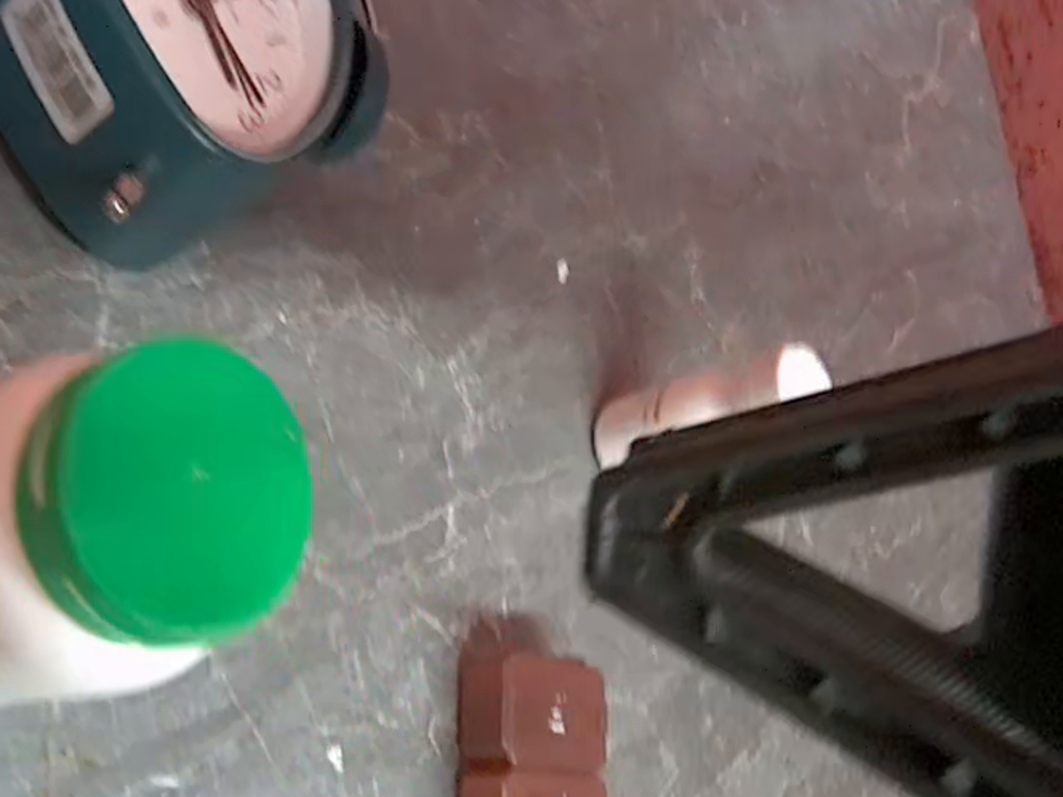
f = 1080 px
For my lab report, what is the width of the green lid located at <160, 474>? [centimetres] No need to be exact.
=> About 4 cm, judging by the image.
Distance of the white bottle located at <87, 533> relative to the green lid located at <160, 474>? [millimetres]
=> Around 13 mm.
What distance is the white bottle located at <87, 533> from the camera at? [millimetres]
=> Depth: 138 mm.
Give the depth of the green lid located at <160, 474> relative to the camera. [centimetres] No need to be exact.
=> Around 15 cm.
